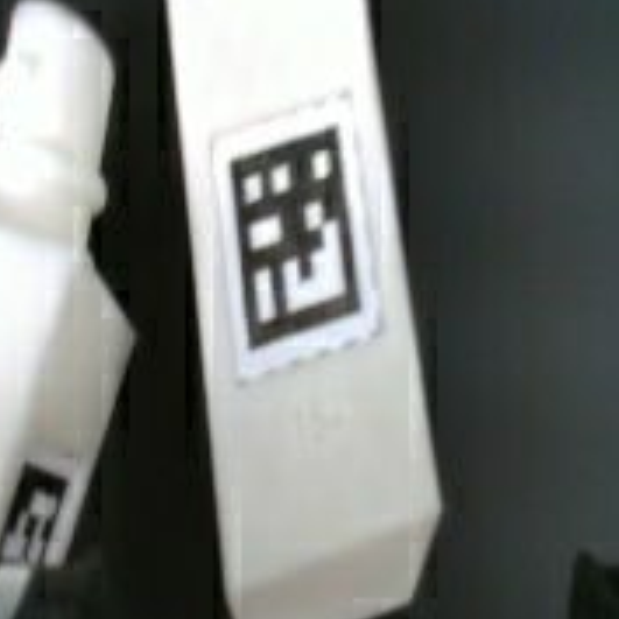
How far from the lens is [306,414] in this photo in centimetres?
8.7

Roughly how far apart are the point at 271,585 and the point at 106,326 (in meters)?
0.043

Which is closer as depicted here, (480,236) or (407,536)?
(407,536)

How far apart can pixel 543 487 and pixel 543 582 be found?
11mm

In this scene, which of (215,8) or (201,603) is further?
(201,603)

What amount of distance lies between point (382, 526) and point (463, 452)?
45mm

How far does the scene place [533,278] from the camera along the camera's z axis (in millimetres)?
130

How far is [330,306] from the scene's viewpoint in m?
0.090

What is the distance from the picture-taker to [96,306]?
0.319 ft

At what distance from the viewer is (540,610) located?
0.119 m

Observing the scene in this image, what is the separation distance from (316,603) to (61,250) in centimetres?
5.4

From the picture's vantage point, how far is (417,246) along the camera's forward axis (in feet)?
0.429

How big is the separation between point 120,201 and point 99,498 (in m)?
0.039

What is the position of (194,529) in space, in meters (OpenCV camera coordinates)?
(-0.025, 0.027, 0.121)

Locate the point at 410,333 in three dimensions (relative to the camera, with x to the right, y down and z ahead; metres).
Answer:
(0.017, 0.002, 0.090)

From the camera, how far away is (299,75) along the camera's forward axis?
9.6 cm

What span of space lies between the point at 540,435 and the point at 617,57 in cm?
5.8

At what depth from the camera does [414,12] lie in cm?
13.9

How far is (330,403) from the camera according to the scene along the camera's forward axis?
0.087 m

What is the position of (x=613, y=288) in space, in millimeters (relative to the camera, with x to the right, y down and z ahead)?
(71, -3, 130)

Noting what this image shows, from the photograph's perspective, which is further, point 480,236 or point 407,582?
point 480,236
